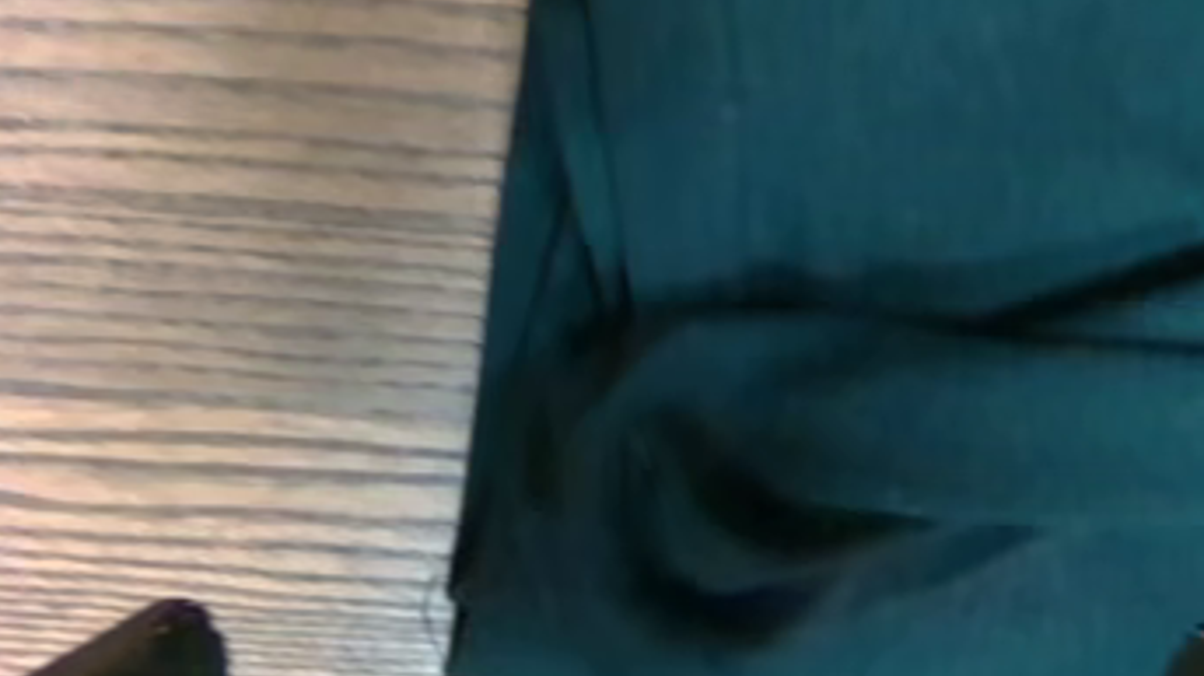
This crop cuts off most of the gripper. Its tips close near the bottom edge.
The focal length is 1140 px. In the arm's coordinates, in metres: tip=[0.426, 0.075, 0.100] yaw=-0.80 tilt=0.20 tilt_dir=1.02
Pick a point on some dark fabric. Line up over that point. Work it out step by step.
Dark fabric: pixel (1160, 243)
Going straight down, the gripper lands at: (725, 310)
Offset right in the picture ≈ 0.071 m
Offset up in the picture ≈ 0.012 m
Picture right, in the arm's axes = (cos(yaw), sin(yaw)) = (cos(-0.80), sin(-0.80)) = (0.697, -0.717)
Picture up, in the arm's axes = (-sin(yaw), cos(yaw)) = (0.717, 0.697)
Move = offset right · picture right + offset up · picture up = 0.071 · (0.697, -0.717) + 0.012 · (0.717, 0.697) = (0.058, -0.043) m
New position = tip + move = (0.426, 0.075) + (0.058, -0.043) = (0.484, 0.032) m
Length of the move = √(0.058² + (-0.043)²) = 0.072 m
Already lined up (within 0.02 m)? 0.072 ≥ 0.02, so no
